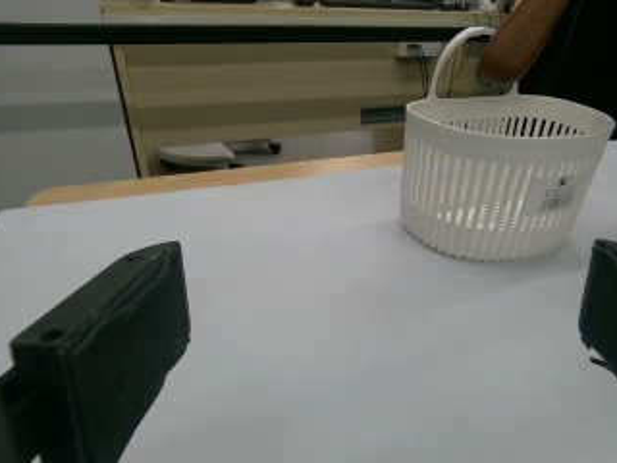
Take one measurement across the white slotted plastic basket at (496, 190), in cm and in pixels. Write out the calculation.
Physical size ≈ 15.2 cm
Edge pixels: (408, 104), (576, 212)
Apparent size = √((576 - 408)² + (212 - 104)²) = 200 px
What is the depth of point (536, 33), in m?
0.255
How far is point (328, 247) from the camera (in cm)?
33.3
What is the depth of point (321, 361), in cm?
23.0
